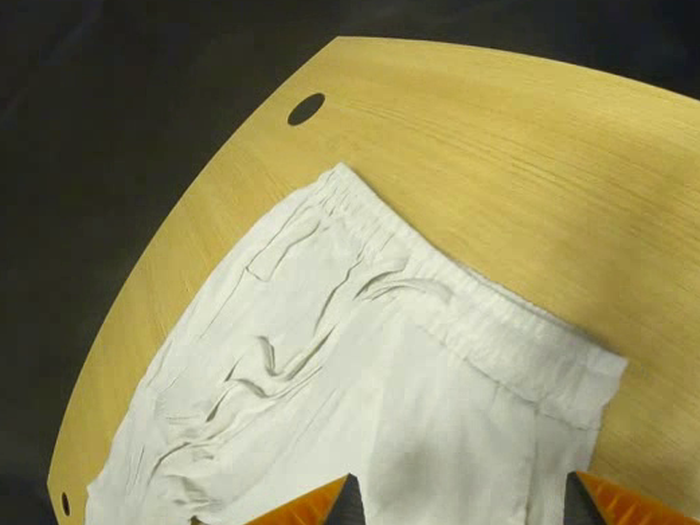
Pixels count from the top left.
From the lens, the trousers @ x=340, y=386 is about 0.250 meters away.
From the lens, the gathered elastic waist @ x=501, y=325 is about 0.205 meters away.
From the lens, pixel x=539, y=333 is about 0.189 meters away.
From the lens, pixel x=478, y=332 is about 0.211 meters away.
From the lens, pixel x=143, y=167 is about 0.515 meters away.
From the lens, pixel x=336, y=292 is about 0.290 meters away.
